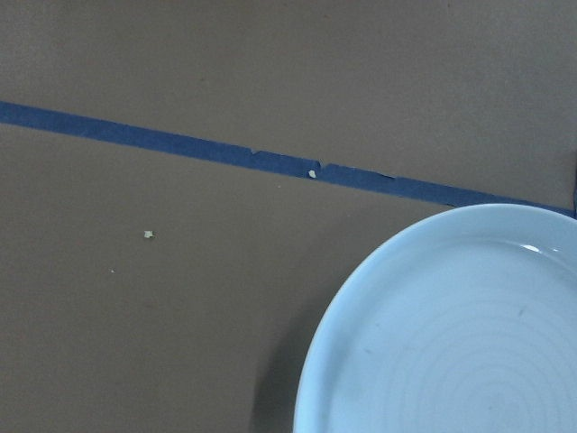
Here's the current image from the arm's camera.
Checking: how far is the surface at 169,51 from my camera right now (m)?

Roughly 0.195 metres from the viewpoint.

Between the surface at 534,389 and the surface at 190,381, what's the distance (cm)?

Around 14.7 centimetres, point to point.

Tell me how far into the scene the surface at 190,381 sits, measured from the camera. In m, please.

0.171 metres.

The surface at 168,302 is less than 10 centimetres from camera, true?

No.

